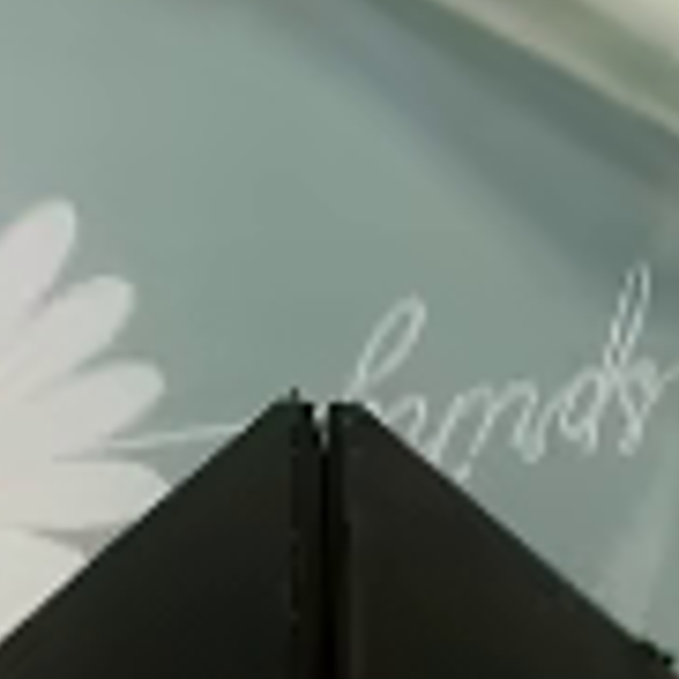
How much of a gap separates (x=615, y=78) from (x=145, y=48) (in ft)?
0.391

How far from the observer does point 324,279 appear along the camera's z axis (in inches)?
14.60

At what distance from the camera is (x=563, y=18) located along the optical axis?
399 mm

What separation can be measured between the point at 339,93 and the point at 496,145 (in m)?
0.042

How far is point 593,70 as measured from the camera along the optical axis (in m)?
0.405

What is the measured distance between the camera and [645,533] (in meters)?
0.424

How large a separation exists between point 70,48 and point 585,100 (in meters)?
0.126

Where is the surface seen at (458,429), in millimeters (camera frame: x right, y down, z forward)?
(26, 19, 392)

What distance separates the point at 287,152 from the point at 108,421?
0.066 m

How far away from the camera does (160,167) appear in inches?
13.73

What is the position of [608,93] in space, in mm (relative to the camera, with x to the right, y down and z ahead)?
(62, -56, 408)

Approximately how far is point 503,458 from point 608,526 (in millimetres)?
35

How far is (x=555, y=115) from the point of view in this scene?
400mm

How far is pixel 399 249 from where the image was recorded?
0.380m

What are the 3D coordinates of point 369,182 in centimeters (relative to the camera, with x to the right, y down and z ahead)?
(0.6, -3.3, 37.5)

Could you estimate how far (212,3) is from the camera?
13.85 inches

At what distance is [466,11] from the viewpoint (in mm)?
384

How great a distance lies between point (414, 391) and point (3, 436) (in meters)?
0.093
